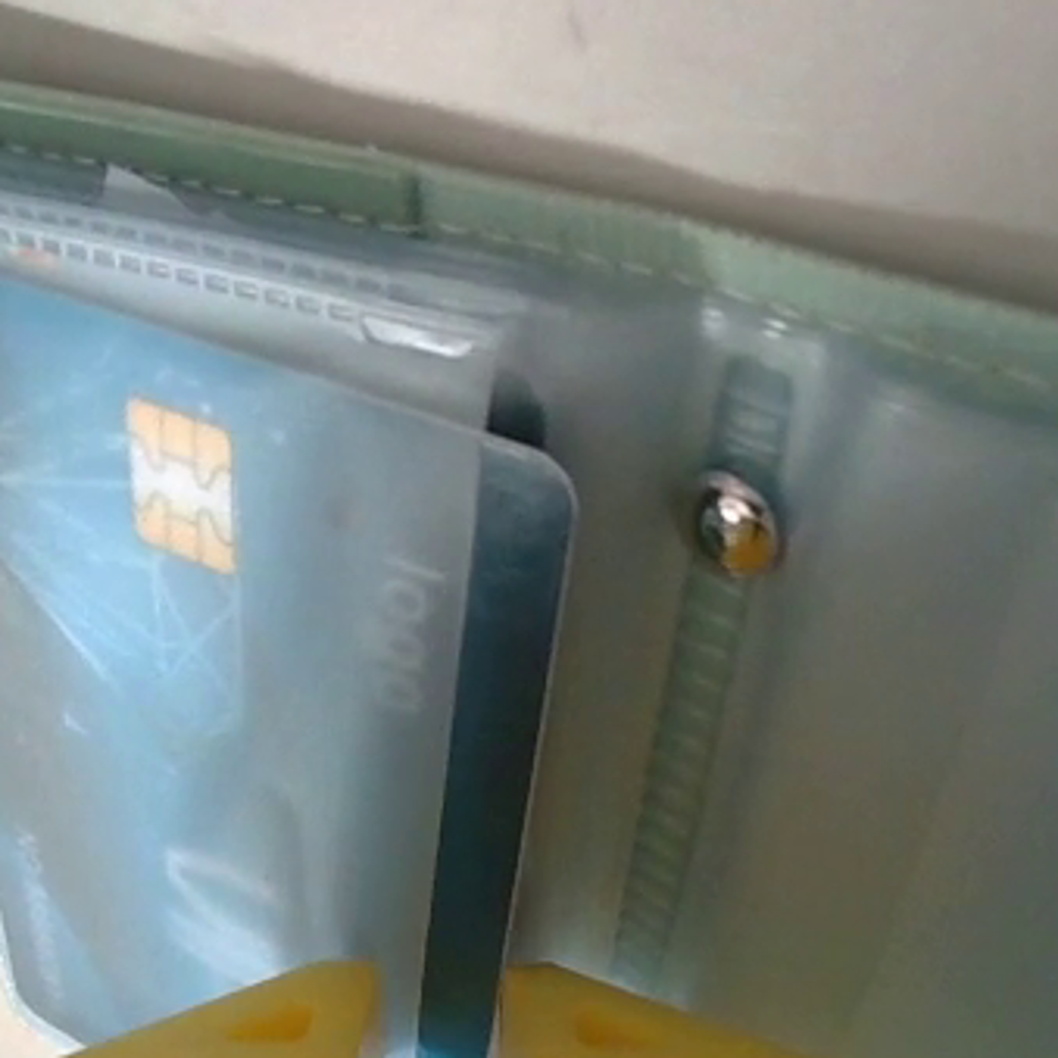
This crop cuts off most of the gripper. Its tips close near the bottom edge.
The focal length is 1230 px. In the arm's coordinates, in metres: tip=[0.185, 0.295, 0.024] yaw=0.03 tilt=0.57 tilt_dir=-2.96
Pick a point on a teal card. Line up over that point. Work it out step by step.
Teal card: pixel (510, 772)
Where the gripper would land: (448, 1011)
Offset right in the picture ≈ 0.004 m
Offset up in the picture ≈ 0.026 m
Picture right, in the arm's axes = (cos(yaw), sin(yaw)) = (cos(0.03), sin(0.03)) = (1.000, 0.030)
Picture up, in the arm's axes = (-sin(yaw), cos(yaw)) = (-0.030, 1.000)
Move = offset right · picture right + offset up · picture up = 0.004 · (1.000, 0.030) + 0.026 · (-0.030, 1.000) = (0.003, 0.026) m
New position = tip + move = (0.185, 0.295) + (0.003, 0.026) = (0.188, 0.321) m
Distance to move = √(0.003² + 0.026²) = 0.026 m
Lined up before moving (within 0.02 m)? 0.026 ≥ 0.02, so no
